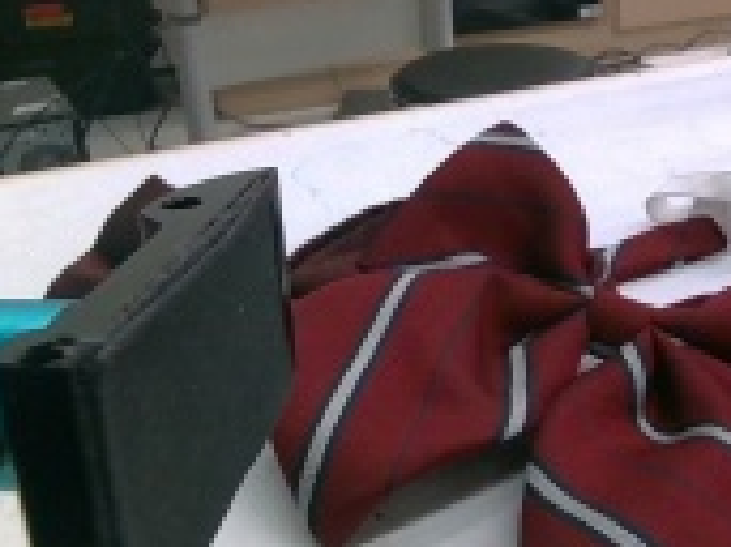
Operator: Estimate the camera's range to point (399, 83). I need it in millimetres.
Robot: Around 1377 millimetres
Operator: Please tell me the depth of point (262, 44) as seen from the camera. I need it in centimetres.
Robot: Around 196.8 centimetres
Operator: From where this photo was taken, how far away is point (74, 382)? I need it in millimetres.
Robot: Around 70 millimetres
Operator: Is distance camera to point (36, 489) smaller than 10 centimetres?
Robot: Yes
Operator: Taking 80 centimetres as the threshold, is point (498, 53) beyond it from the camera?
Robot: Yes
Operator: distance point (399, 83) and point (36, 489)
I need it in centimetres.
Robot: Around 134.0 centimetres
